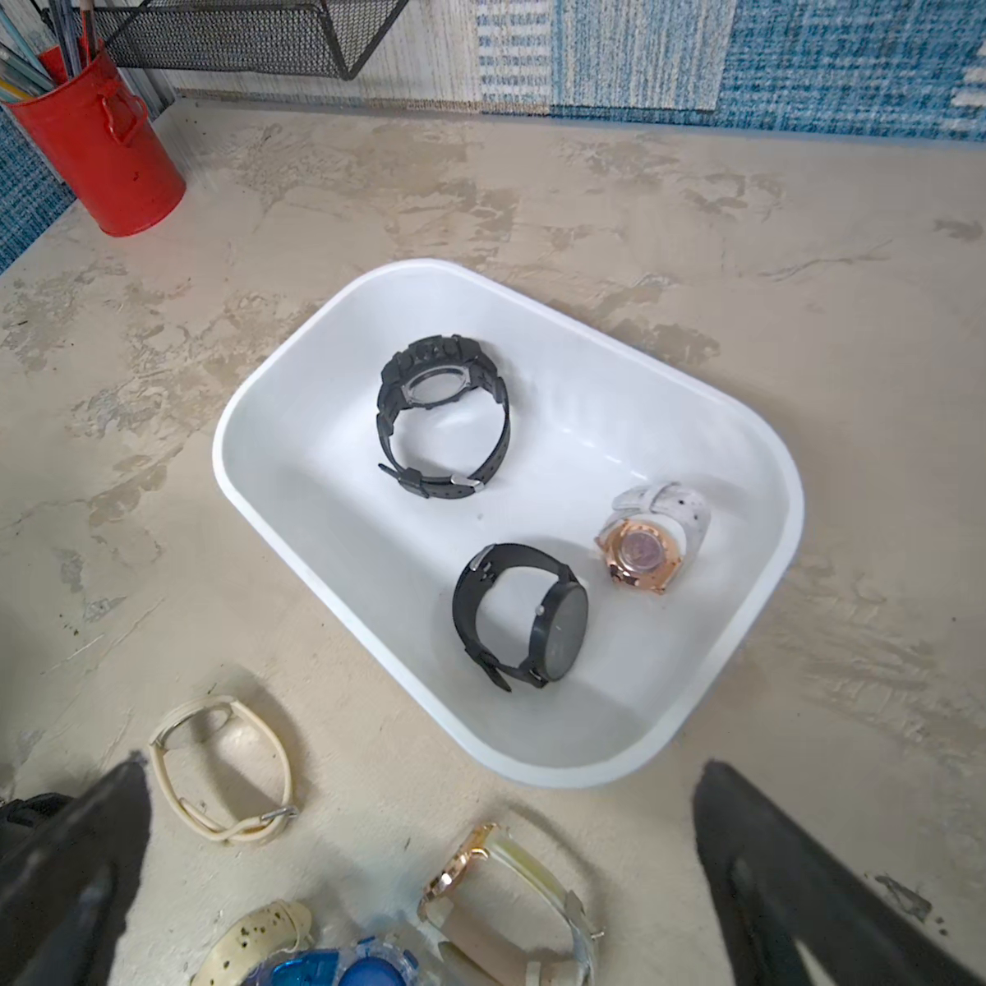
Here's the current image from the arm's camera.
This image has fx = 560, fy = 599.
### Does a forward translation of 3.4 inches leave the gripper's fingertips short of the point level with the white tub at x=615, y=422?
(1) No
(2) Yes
(2)

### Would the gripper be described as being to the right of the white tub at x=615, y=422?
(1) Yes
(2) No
(2)

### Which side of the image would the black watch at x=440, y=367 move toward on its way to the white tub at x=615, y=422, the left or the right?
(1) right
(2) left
(1)

